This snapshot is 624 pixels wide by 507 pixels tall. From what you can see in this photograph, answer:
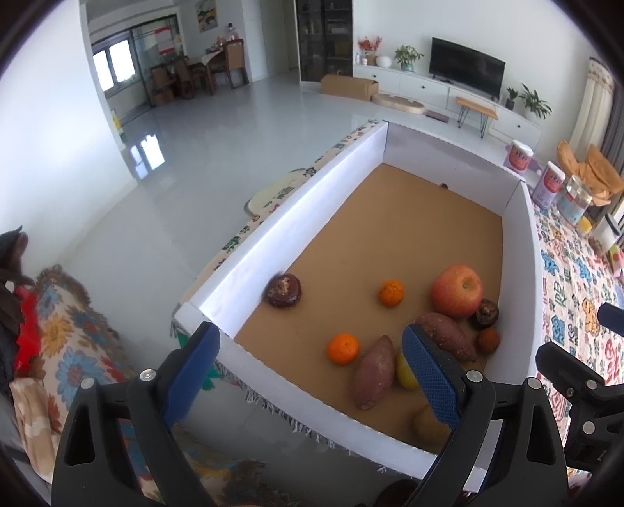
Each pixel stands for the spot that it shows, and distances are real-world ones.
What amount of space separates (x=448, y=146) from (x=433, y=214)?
139mm

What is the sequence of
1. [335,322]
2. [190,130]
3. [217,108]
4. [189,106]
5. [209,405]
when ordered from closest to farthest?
[335,322] < [209,405] < [190,130] < [217,108] < [189,106]

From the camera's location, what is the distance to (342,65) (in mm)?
2298

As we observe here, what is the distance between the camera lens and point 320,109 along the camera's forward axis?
212.7cm

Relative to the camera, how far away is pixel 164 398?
54 mm

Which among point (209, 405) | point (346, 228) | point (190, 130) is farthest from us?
point (190, 130)

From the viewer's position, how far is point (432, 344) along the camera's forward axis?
85 millimetres

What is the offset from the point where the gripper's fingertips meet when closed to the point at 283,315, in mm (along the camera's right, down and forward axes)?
(-30, 32, 147)

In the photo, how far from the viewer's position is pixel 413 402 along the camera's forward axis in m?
0.206

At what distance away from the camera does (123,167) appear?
1.264 m

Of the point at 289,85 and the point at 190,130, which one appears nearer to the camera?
the point at 190,130

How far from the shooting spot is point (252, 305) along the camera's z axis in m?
0.270

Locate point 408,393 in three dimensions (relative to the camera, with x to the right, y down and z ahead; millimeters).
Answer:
(106, 145, 212)

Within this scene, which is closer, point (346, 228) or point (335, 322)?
point (335, 322)

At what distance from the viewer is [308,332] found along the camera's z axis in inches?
10.39

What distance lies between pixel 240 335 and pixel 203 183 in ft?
4.755

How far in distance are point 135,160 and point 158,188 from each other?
35.45 inches

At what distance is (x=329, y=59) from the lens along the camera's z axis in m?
2.298

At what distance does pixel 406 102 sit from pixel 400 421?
9.394 feet

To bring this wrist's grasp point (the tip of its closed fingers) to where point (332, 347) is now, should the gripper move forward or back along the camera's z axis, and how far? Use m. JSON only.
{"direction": "forward", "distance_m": 0.101}

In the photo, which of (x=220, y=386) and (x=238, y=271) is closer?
(x=238, y=271)

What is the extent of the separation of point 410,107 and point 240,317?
2.647 m

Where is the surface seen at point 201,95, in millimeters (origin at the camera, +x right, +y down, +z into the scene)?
(-1820, -2740, 3081)

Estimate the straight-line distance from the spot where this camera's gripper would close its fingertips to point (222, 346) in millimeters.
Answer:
75

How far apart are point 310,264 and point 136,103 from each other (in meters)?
5.296

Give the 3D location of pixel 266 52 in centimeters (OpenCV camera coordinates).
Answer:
(-72.9, -349.6, 294.0)

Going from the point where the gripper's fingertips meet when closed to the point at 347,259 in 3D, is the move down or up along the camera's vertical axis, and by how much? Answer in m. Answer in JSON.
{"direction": "up", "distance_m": 0.033}
